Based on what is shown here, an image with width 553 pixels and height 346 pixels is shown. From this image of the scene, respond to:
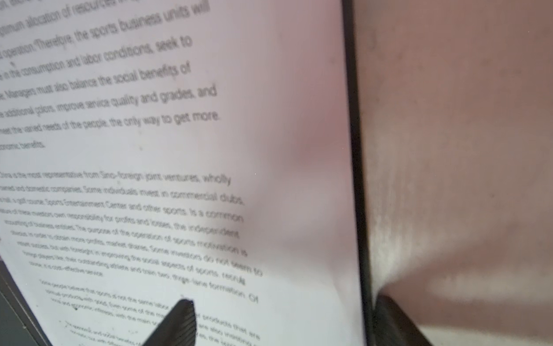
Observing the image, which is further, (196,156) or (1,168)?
(1,168)

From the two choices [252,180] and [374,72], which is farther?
[252,180]

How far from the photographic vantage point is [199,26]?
0.070 meters

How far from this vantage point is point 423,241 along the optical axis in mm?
80

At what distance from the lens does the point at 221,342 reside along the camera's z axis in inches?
5.41

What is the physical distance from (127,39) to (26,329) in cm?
24.0

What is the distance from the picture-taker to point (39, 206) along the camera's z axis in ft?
0.451

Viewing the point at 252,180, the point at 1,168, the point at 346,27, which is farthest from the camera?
the point at 1,168

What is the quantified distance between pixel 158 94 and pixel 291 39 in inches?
1.64

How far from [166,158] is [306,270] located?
0.185 ft

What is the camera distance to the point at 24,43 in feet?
0.302

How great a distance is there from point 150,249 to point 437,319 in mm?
104

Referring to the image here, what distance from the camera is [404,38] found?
0.191 ft

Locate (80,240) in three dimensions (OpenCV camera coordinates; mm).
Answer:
(-88, 28, 138)

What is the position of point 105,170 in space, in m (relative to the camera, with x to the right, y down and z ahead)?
(-0.061, -0.002, 0.108)

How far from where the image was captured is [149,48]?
77 mm

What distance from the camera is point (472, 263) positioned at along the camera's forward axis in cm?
7.7

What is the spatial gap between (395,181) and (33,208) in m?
0.157

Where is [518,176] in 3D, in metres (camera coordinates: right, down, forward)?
(0.053, 0.000, 0.063)

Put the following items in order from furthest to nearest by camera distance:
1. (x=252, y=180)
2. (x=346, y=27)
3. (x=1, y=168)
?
(x=1, y=168)
(x=252, y=180)
(x=346, y=27)

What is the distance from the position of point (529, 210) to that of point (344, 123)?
4.5cm

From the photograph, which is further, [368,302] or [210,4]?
[368,302]

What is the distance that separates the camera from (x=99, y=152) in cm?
10.4
